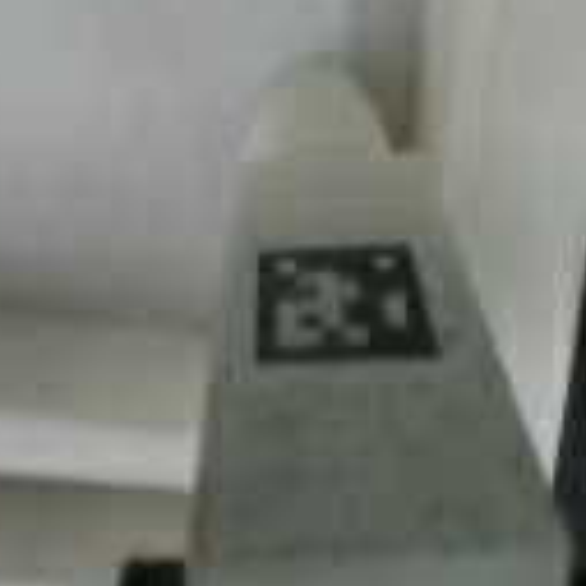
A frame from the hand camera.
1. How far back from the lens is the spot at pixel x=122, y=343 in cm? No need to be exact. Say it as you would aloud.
fourteen centimetres
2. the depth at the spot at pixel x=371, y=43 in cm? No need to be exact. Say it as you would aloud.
fourteen centimetres
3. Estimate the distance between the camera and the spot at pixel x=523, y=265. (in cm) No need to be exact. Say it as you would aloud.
twelve centimetres
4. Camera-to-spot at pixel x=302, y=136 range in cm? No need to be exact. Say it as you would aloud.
thirteen centimetres
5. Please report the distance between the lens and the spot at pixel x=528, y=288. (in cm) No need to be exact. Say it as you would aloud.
thirteen centimetres
